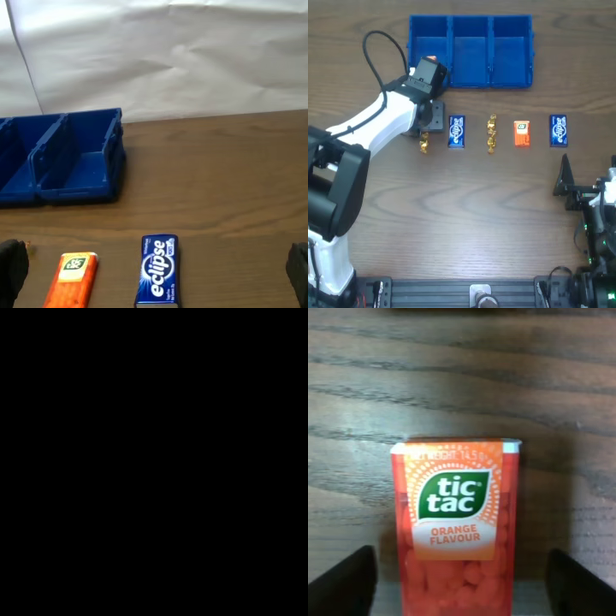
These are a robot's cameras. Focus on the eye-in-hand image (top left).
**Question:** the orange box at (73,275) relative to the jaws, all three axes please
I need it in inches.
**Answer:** 3.5 to the left, 6.3 down, 4.4 forward

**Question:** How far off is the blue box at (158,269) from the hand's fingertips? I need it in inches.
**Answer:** 7.2

